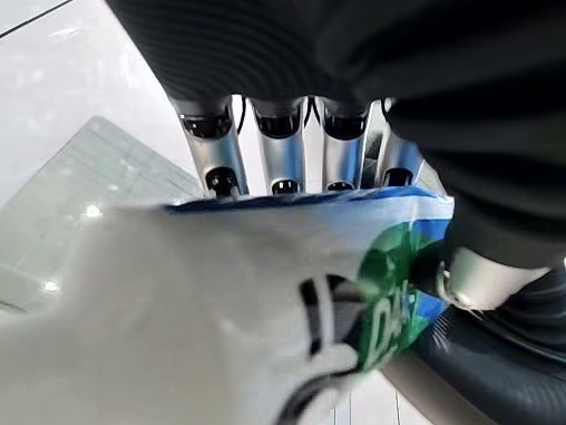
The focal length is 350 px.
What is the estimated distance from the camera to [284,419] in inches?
3.15

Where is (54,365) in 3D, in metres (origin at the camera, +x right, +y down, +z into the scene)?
(-0.050, 0.034, 0.079)

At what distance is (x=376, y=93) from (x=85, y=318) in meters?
0.080

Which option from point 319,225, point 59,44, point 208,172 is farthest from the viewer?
point 59,44

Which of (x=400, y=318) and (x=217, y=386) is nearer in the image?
(x=217, y=386)

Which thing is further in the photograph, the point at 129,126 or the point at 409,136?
the point at 129,126

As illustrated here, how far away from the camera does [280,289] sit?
8.0 centimetres

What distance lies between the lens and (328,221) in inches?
3.47

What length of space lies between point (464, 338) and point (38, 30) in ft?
2.969

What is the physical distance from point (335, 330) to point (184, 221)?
0.046 metres

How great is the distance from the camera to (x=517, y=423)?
0.413 ft

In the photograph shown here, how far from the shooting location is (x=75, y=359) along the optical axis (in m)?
0.080

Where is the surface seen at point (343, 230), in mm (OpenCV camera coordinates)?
(16, 5, 89)

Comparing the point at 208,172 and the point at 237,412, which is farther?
the point at 208,172

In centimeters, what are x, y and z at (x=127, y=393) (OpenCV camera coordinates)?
(-3.4, 4.0, 7.7)

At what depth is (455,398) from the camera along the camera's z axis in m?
0.140

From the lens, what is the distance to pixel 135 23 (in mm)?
66

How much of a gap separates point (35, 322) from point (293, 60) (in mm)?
82

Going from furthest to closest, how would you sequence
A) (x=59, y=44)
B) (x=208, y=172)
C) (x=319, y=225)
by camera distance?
(x=59, y=44) > (x=208, y=172) > (x=319, y=225)

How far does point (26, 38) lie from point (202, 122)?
2.650 ft

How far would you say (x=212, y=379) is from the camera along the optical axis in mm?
75

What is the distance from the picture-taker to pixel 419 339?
14.8 centimetres
